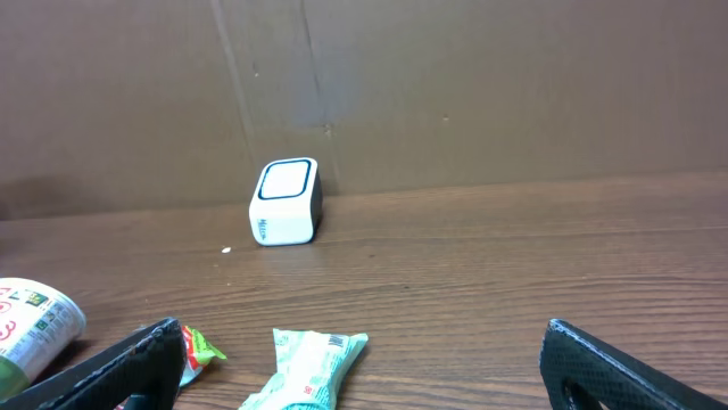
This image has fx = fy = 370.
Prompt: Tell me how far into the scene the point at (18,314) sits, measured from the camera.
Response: around 31.6 centimetres

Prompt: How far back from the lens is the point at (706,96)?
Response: around 50.5 centimetres

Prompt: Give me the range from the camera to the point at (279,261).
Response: around 49.4 centimetres

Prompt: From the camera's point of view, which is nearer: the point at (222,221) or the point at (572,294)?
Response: the point at (572,294)

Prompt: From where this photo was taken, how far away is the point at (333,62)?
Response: around 56.9 centimetres

